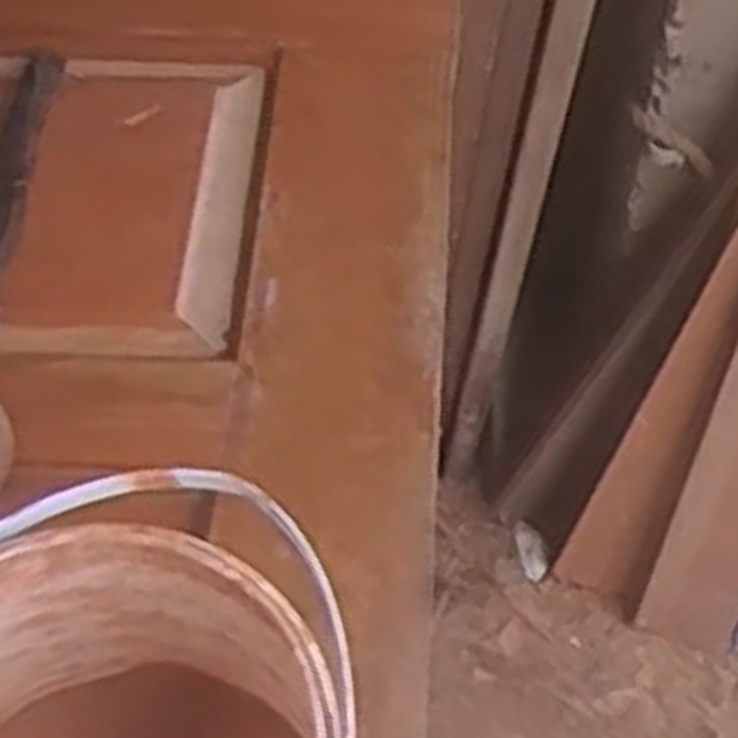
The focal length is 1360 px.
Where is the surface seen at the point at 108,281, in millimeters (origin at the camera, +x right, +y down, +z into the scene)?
(-158, -53, 837)

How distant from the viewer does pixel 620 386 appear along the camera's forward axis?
1.45 meters

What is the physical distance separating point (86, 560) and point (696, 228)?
93.0 centimetres

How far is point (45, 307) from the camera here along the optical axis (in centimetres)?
83.2

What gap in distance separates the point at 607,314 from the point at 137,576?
0.96m

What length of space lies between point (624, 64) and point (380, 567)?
2.347ft

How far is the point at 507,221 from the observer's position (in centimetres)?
135.4

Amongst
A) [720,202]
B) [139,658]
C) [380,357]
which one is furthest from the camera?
[720,202]

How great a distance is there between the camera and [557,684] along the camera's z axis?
1549mm

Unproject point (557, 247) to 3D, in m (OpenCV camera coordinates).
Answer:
(0.198, -0.128, 1.415)

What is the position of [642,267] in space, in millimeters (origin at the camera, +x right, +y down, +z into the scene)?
(284, -105, 1392)

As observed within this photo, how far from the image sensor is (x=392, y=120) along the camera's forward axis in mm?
907

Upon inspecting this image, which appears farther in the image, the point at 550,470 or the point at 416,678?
the point at 550,470

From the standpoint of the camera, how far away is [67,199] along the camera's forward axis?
0.87 metres

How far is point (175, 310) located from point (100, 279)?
0.06 m

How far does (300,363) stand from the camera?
31.36 inches

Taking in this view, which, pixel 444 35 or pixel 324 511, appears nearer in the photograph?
pixel 324 511

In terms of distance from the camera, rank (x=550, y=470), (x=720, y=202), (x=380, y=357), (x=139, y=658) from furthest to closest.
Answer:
(x=550, y=470)
(x=720, y=202)
(x=380, y=357)
(x=139, y=658)

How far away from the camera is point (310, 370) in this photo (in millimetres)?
794

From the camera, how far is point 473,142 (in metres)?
1.25

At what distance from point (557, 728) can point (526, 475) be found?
11.20 inches

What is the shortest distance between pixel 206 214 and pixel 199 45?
6.17 inches

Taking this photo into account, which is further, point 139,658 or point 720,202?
point 720,202
